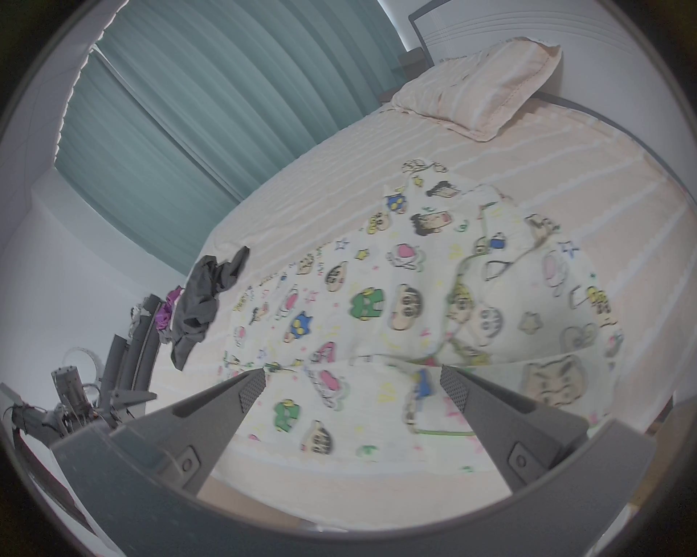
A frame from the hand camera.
Is the camera more than 1 meter away from the spot at (x=227, y=210)? Answer yes or no. Answer: Yes.
What's the front-to-back distance from the spot at (x=485, y=302) to the spot at (x=283, y=251), relative to the camera in metres? Answer: 0.270
The spot at (x=272, y=300) further away than the spot at (x=337, y=395)? Answer yes or no. Answer: Yes.
Which of the spot at (x=206, y=183) and the spot at (x=347, y=353) is at the front, depth-wise? Answer: spot at (x=347, y=353)
If you measured straight from the spot at (x=337, y=395) to the spot at (x=227, y=210) with a ruler, what would you get in metres? Answer: 1.887
In three-dimensional space, how far apart are the spot at (x=272, y=300) and the spot at (x=347, y=353) in metres? Answer: 0.207
